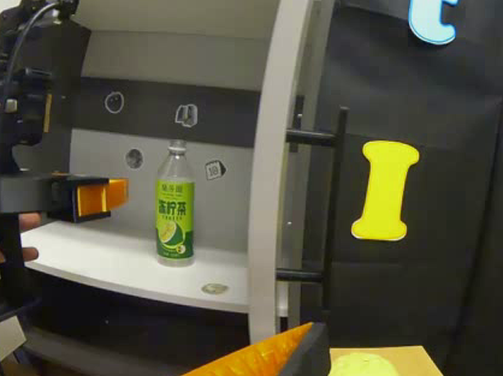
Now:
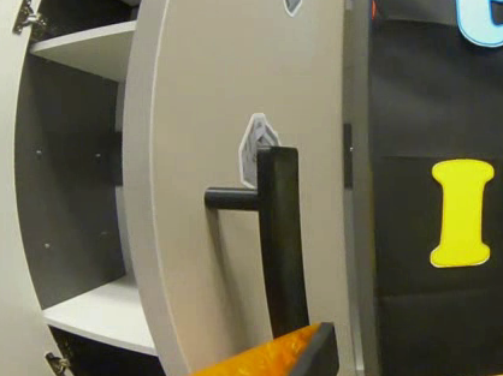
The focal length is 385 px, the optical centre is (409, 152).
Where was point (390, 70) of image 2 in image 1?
[340, 52]
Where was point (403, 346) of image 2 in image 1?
[320, 307]
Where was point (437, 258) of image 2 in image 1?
[357, 230]
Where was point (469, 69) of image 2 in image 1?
[412, 61]
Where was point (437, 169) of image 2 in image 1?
[368, 148]
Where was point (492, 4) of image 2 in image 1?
[444, 5]
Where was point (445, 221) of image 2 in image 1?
[369, 196]
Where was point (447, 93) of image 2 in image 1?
[387, 80]
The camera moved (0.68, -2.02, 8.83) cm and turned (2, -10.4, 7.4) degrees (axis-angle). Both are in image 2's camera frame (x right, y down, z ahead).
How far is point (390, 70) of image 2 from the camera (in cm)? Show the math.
In image 1: (340, 52)
Lens distortion: too large to triangulate
Estimated depth ≈ 97.8 cm
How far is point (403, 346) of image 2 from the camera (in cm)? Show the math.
In image 1: (320, 307)
Lens distortion: too large to triangulate
Estimated depth ≈ 95.1 cm
